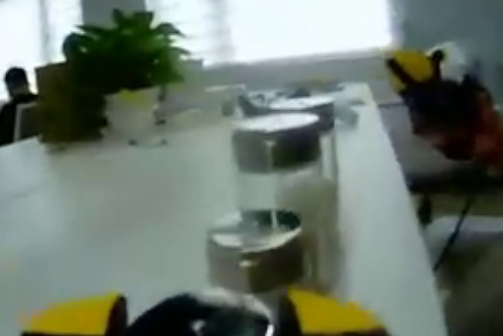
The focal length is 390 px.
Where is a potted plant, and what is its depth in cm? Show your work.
Position in the image: (127, 58)
Edges: (98, 92), (178, 32)
Apparent span = √((178 − 98)² + (92 − 32)²) = 100 px
Actual span ≈ 30.0 cm
Distance from the camera = focal length × actual span / apparent span = 390 × 30.0 / 100 = 117.0 cm
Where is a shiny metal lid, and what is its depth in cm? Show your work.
Position in the image: (271, 142)
Edges: (232, 142), (320, 142)
Apparent span = 320 − 232 = 88 px
Actual span ≈ 5.2 cm
Distance from the camera = focal length × actual span / apparent span = 390 × 5.2 / 88 = 23.0 cm
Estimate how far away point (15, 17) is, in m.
3.551
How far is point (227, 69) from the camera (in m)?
2.717
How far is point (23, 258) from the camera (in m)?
0.349
